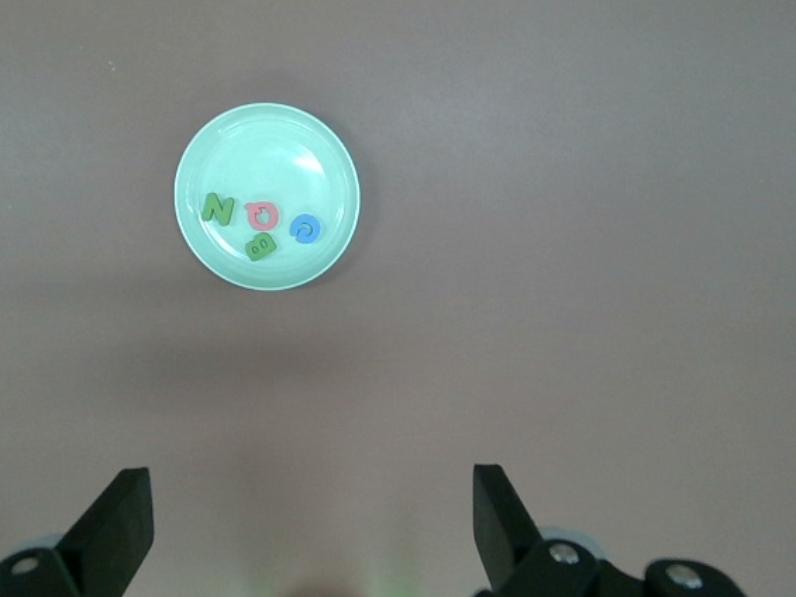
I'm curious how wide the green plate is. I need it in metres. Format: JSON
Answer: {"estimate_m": 0.196}
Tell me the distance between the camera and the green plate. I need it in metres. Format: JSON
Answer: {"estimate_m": 0.601}
